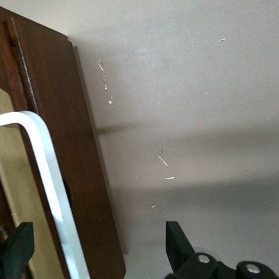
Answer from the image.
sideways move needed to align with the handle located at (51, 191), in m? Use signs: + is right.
-0.032
